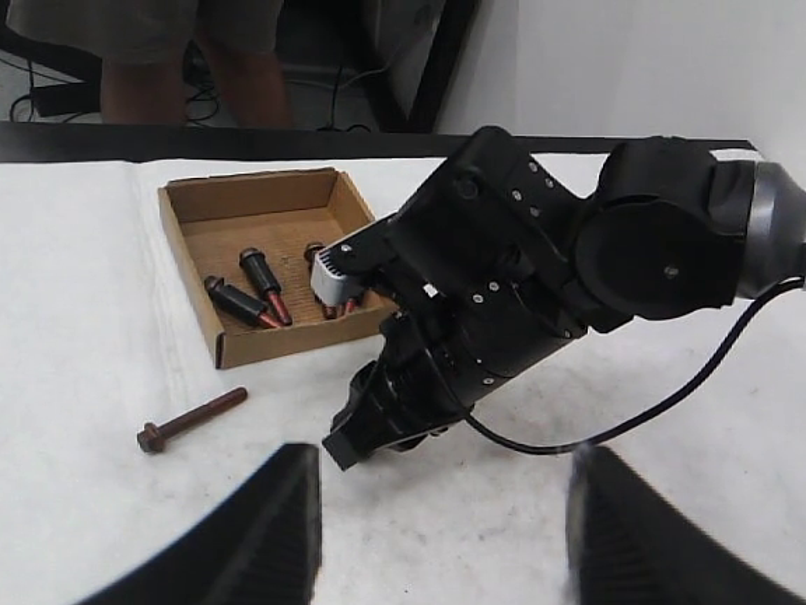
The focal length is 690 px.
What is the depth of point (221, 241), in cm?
56.0
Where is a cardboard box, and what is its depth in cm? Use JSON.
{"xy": [276, 213], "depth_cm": 60.0}
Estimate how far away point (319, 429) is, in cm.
47.5
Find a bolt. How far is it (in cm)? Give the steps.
Position in the image: (151, 437)
Opposite edges: (138, 443), (238, 404)
Size in pixels = √((238 - 138)² + (443 - 404)²) = 107 px
Physical size ≈ 6.8 cm
Depth = focal length × physical size / size in pixels = 690 × 6.8 / 107 = 43.9 cm
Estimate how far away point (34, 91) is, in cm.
162.9
